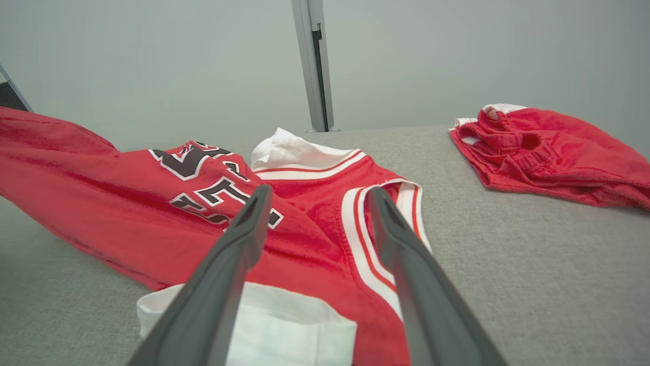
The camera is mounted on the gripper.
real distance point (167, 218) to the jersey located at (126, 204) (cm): 3.4
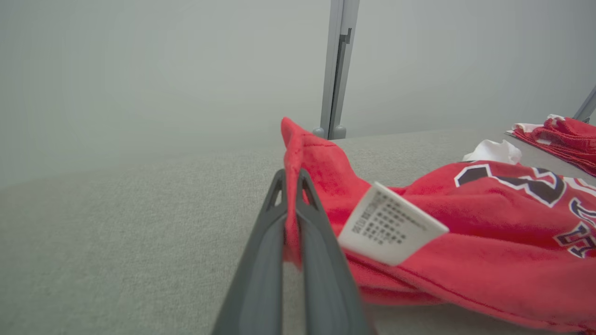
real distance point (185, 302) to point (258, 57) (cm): 49.4
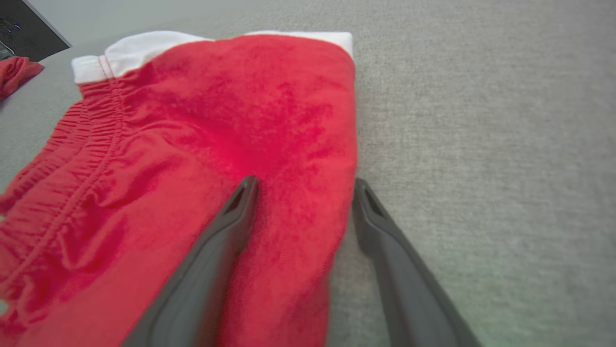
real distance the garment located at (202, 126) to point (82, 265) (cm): 7.8
